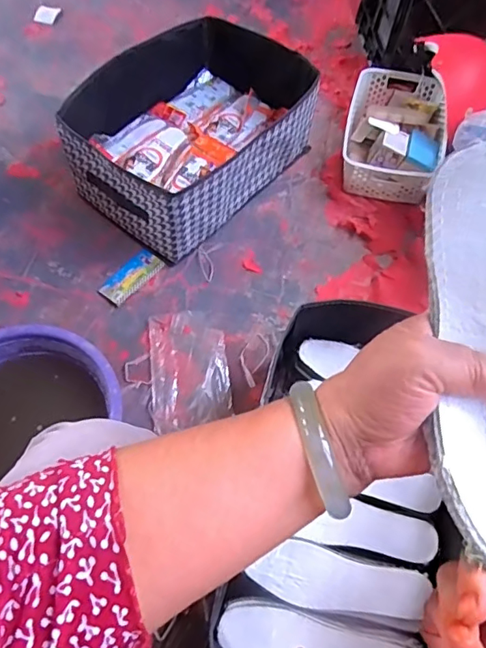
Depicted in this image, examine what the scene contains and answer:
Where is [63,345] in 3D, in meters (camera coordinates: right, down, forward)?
(-0.277, 0.034, 0.789)

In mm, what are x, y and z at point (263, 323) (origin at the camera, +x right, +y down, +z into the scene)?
(37, -2, 913)

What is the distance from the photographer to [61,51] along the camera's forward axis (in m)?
1.233

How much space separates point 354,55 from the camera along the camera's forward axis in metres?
1.305

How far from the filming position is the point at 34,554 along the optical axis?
233 mm

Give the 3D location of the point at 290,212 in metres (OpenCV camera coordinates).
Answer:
(0.096, -0.225, 1.037)

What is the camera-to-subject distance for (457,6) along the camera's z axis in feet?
3.469

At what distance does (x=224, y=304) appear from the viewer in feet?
3.023

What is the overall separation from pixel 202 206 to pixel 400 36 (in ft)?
2.060

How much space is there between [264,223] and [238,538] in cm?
82.7

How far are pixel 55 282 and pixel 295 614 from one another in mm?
679

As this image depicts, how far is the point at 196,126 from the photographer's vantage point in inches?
41.64

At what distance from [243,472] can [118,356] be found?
658 millimetres

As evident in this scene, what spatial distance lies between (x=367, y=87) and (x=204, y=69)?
1.204ft

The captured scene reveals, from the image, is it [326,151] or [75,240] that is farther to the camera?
[326,151]

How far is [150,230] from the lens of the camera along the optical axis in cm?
91.4

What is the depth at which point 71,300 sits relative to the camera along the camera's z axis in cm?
93.0

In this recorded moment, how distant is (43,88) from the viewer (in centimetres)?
118.0

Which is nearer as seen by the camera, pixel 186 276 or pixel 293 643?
pixel 293 643

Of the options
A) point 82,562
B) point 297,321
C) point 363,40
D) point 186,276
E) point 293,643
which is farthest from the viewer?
point 363,40

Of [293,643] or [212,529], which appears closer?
[212,529]

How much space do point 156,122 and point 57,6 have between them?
1.974ft

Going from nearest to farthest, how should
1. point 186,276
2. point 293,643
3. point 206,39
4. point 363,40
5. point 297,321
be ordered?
point 293,643 → point 297,321 → point 186,276 → point 206,39 → point 363,40
